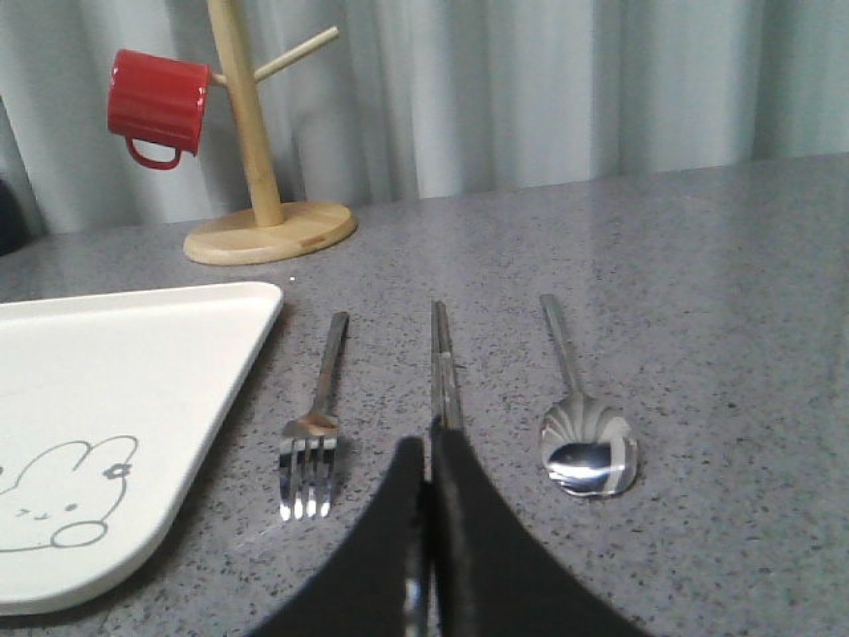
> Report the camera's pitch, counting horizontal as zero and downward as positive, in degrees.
approx. 25 degrees
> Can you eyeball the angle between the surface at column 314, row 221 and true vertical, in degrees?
approx. 89 degrees
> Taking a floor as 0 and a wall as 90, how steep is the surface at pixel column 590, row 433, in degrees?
approx. 8 degrees
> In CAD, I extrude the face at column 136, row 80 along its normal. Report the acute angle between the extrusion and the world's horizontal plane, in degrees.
approx. 14 degrees
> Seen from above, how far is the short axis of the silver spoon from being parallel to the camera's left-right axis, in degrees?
approx. 2 degrees
